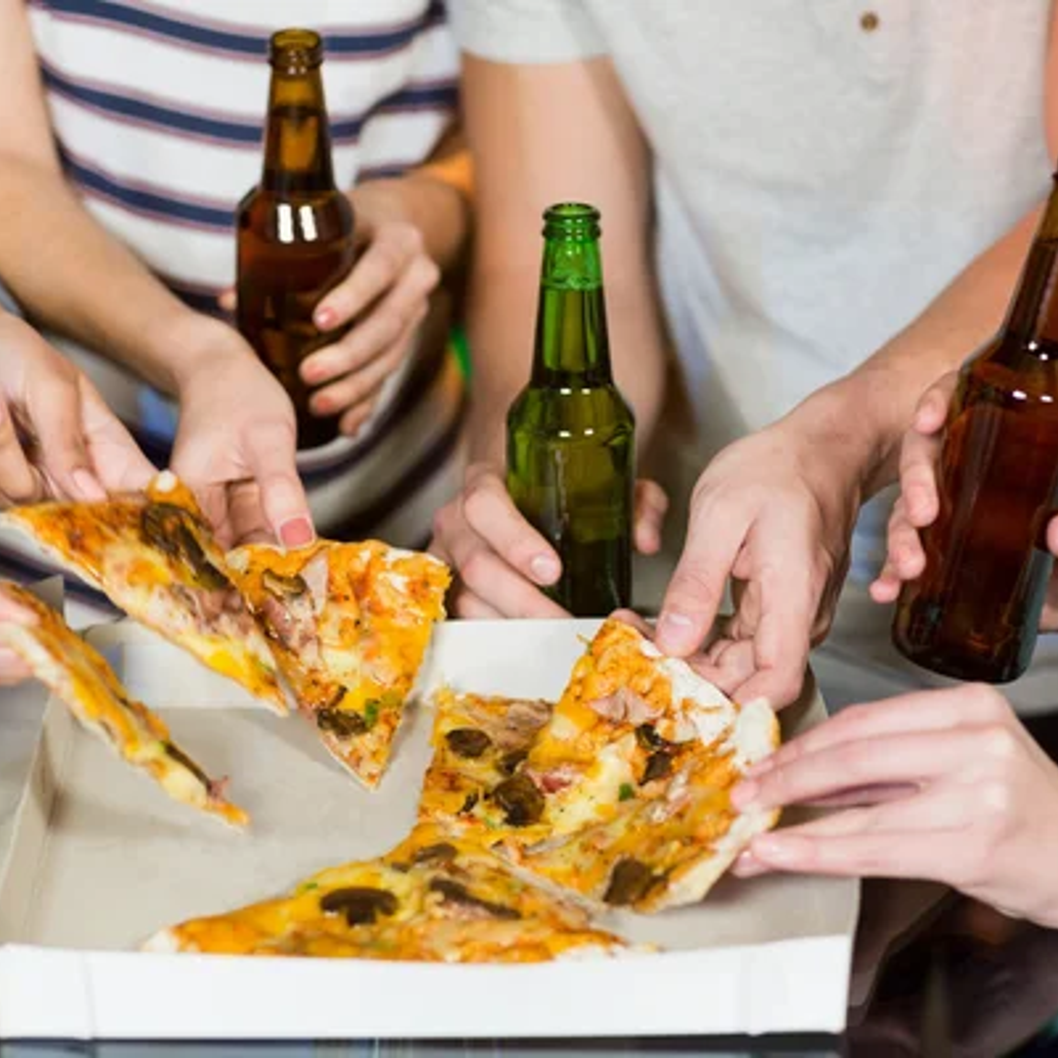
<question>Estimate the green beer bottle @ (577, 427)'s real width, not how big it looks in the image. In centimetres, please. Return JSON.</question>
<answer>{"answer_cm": 6.1}</answer>
